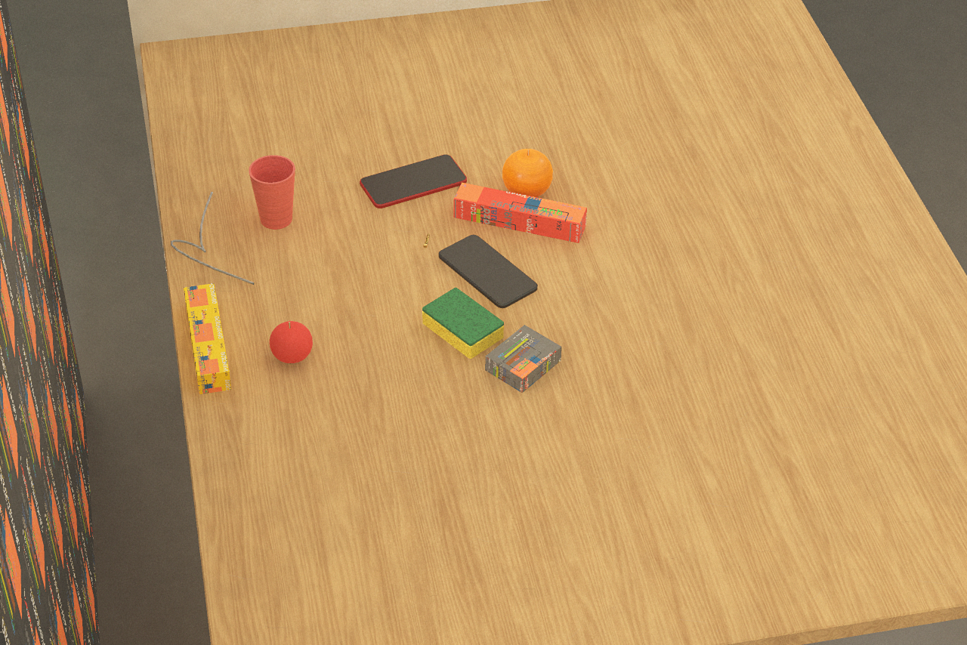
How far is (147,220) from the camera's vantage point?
159.60 inches

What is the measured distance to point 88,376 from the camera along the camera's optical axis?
3692mm

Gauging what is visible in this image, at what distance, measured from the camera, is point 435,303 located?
2592 millimetres

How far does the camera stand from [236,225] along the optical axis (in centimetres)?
276.2

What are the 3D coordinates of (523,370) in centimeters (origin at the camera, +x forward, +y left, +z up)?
(249.8, -5.6, -6.6)

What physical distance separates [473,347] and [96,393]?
4.457 feet

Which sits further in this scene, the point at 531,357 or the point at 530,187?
the point at 530,187

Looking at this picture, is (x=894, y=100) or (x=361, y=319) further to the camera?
(x=894, y=100)

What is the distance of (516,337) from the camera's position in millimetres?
2547

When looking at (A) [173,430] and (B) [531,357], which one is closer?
(B) [531,357]

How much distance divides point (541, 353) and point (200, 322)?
480mm

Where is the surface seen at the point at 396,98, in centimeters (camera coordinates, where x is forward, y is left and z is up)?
(300.4, 14.4, 37.1)

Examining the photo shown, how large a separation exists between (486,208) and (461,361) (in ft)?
0.993

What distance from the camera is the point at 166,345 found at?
3760 mm

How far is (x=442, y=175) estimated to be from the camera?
2.843m

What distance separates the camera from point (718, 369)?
2545 mm

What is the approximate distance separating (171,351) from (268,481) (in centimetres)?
141.9
